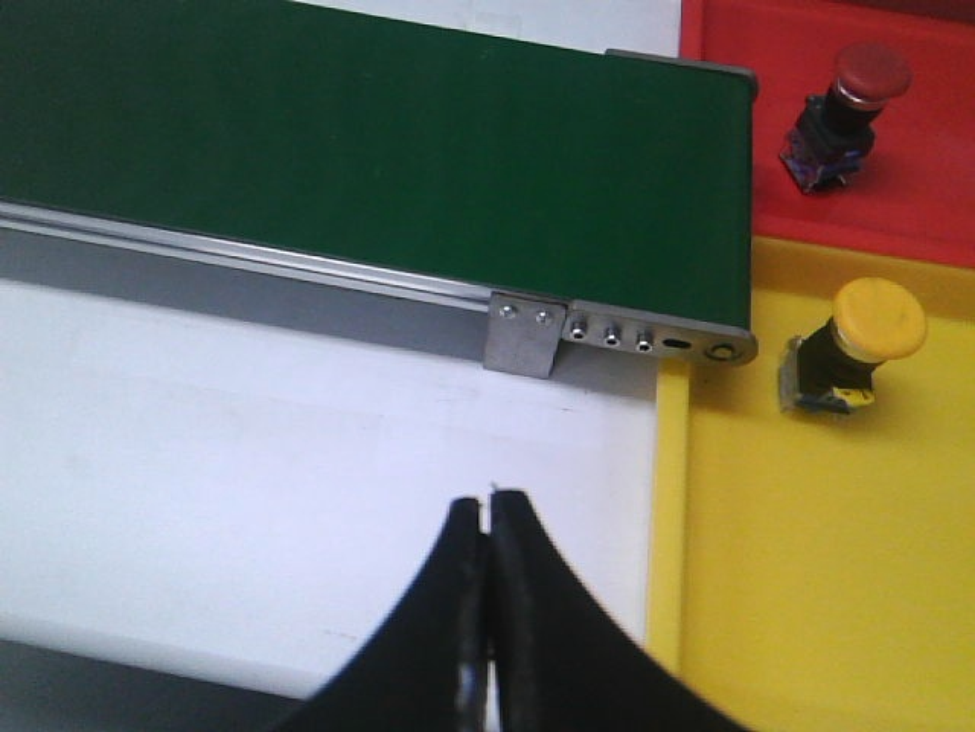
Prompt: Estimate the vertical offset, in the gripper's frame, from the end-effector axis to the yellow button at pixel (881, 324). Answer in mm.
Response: 29 millimetres down.

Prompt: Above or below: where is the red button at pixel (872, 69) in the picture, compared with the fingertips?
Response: Above.

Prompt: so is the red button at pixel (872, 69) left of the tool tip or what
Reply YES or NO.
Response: NO.

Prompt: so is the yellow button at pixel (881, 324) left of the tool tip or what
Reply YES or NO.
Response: NO.

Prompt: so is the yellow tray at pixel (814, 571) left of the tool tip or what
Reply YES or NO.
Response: NO.

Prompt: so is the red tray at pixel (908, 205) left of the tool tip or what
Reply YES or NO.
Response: NO.

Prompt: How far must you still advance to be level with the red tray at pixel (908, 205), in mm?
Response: 342 millimetres.

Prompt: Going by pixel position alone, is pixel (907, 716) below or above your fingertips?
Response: Below.

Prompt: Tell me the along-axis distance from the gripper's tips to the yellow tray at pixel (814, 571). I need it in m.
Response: 0.183 metres.

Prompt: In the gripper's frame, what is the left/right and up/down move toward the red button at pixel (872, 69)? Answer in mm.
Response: 189 millimetres right, 69 millimetres up.

